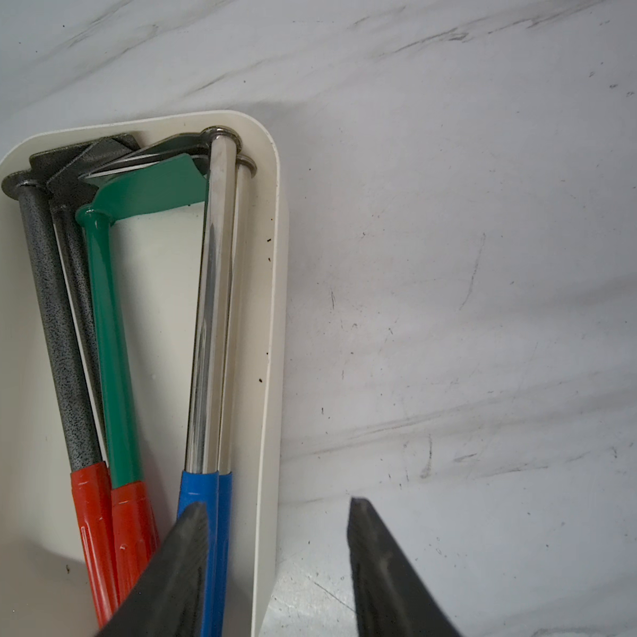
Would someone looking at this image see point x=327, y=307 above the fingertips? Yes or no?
Yes.

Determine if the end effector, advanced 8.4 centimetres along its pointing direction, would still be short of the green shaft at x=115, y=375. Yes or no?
Yes.

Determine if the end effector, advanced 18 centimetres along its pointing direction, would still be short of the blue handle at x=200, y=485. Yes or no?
No.

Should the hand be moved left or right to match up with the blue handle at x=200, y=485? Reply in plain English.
To center on the blue handle at x=200, y=485, the arm must translate left.

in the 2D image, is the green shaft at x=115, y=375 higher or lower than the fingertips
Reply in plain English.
The green shaft at x=115, y=375 is higher in the 2D image.

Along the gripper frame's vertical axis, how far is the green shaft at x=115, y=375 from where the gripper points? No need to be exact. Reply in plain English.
In the gripper's frame, the vertical correction needed to align with the green shaft at x=115, y=375 is 8 centimetres down.

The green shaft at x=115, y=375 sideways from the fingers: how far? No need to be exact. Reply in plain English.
The left/right gap between the gripper fingers and the green shaft at x=115, y=375 measures 13 centimetres to the left.

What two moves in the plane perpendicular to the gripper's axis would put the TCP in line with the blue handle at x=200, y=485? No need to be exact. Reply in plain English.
The in-plane displacement from the gripper axis to the blue handle at x=200, y=485 amounts to 5 centimetres to the left and 11 centimetres down.

